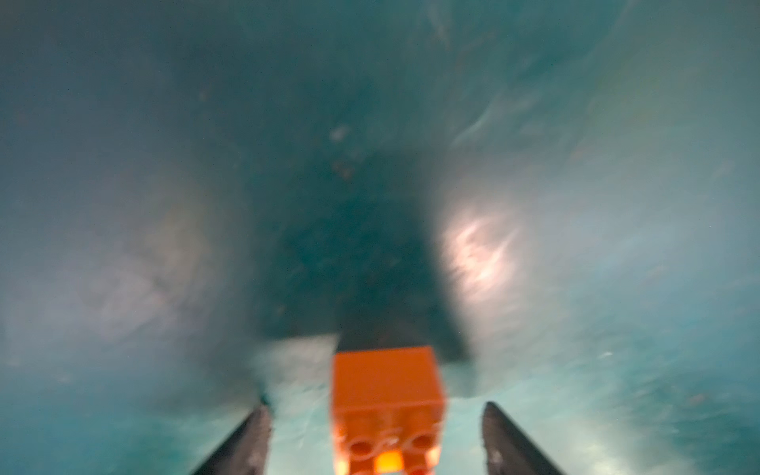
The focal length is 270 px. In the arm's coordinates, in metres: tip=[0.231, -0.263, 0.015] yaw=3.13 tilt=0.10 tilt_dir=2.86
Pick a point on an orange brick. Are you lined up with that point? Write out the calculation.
Orange brick: at (386, 395)
Spot straight below the gripper: (376, 401)
Gap right in the picture ≈ 0.002 m
Gap up in the picture ≈ 0.024 m
Picture right, in the arm's axes = (cos(yaw), sin(yaw)) = (cos(3.13), sin(3.13)) = (-1.000, 0.012)
Picture up, in the arm's axes = (-sin(yaw), cos(yaw)) = (-0.012, -1.000)
Move = gap right × picture right + gap up × picture up = 0.002 × (-1.000, 0.012) + 0.024 × (-0.012, -1.000) = (-0.002, -0.024) m
Goal = tip + move = (0.231, -0.263) + (-0.002, -0.024) = (0.229, -0.287) m
Length of the move = √((-0.002)² + (-0.024)²) = 0.024 m
Lined up (within 0.02 m)? 0.024 ≥ 0.02, so no
